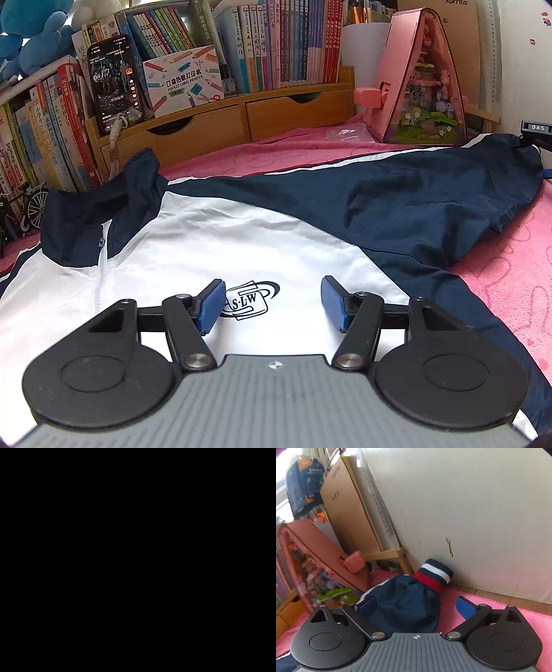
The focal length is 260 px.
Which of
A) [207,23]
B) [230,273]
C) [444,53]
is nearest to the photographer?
[230,273]

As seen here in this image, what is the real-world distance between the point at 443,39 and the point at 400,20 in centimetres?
8.0

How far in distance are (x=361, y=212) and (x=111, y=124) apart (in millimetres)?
370

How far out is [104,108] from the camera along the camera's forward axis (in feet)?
1.006

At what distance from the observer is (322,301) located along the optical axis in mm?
137

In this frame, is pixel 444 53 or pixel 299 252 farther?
pixel 444 53

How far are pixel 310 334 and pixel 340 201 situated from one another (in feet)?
0.377

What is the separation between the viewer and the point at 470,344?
5.5 centimetres

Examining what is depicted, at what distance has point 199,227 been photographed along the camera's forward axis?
0.214 m

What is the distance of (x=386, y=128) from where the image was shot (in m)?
0.357

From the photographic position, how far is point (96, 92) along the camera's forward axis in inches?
11.49

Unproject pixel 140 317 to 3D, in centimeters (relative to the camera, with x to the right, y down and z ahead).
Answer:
(-4.9, 3.5, 8.1)

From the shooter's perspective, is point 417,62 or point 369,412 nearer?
point 369,412

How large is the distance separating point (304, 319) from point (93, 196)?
302 millimetres

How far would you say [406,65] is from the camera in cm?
29.4

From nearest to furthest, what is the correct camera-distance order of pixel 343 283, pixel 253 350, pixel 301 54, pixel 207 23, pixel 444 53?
pixel 253 350, pixel 343 283, pixel 444 53, pixel 207 23, pixel 301 54

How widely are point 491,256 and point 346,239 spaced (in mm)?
136

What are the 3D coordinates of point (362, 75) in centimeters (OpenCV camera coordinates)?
(17.3, -29.4, 43.5)

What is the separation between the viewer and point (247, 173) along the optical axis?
13.10 inches

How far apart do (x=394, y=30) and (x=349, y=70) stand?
14.2cm

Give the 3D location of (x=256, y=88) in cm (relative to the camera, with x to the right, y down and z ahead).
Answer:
(-3.3, -23.2, 40.2)

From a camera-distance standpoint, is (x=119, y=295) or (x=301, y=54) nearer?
(x=119, y=295)

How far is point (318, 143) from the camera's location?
0.381 metres
